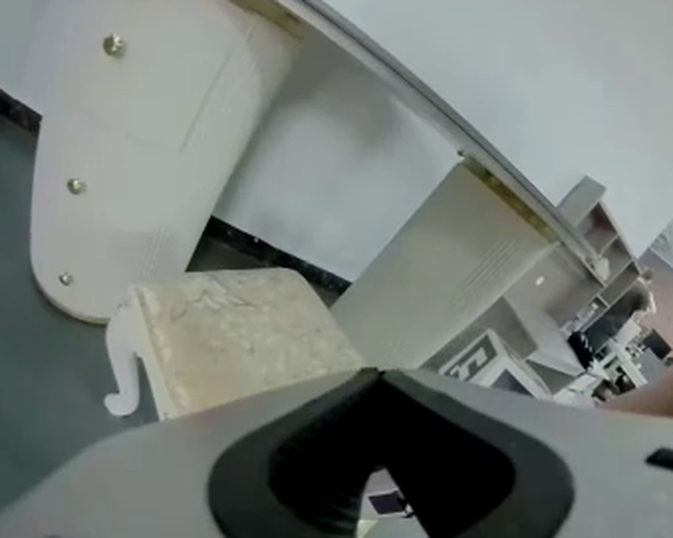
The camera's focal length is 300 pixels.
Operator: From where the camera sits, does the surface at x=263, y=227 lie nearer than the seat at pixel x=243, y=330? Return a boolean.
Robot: False
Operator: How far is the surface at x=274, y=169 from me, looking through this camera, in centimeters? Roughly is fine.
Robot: Roughly 89 centimeters.
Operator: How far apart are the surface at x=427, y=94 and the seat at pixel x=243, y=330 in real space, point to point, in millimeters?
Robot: Roughly 351 millimeters.
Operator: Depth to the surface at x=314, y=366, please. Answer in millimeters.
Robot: Roughly 368 millimeters.
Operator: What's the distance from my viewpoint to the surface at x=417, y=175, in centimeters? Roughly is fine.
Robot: Roughly 94 centimeters.
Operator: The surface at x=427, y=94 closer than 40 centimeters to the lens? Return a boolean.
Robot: True
